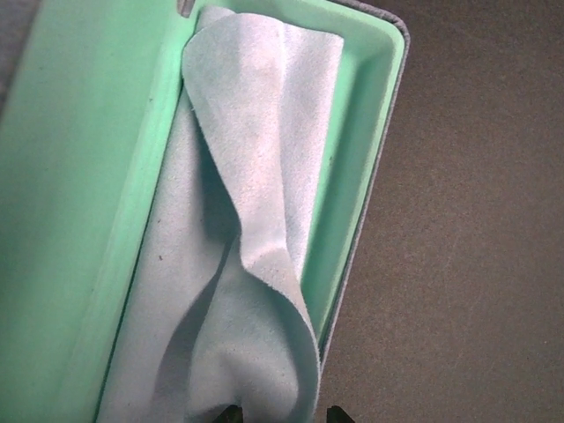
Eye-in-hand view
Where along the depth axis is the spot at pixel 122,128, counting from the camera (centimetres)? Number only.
9.4

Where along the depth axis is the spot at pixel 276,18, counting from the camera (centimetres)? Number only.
11.5

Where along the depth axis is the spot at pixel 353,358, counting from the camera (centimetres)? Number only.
13.1

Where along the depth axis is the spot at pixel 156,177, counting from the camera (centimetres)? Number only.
10.8

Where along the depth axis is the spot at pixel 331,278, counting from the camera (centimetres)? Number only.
11.9

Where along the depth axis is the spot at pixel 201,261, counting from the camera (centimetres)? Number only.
11.3

